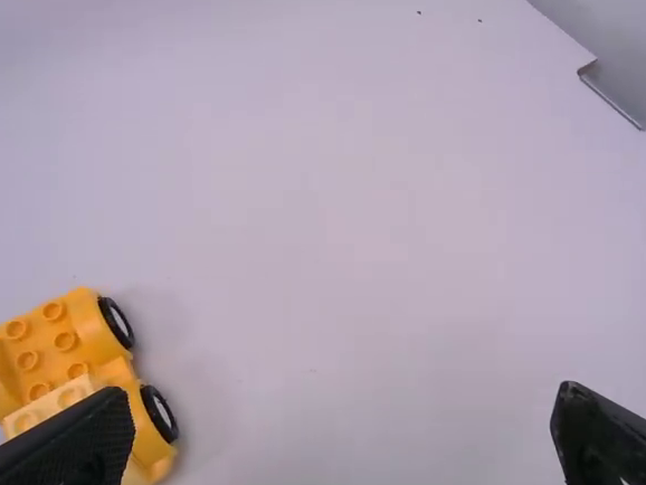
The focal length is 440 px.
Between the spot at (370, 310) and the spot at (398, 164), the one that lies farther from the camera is the spot at (398, 164).
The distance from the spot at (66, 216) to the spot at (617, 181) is 33.3 centimeters.
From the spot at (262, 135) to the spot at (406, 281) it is 12.7 centimeters.
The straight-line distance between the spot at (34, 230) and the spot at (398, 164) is 21.0 centimeters.
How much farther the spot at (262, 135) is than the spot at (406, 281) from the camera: 4.0 centimeters.
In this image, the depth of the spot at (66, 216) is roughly 24.6 centimeters.
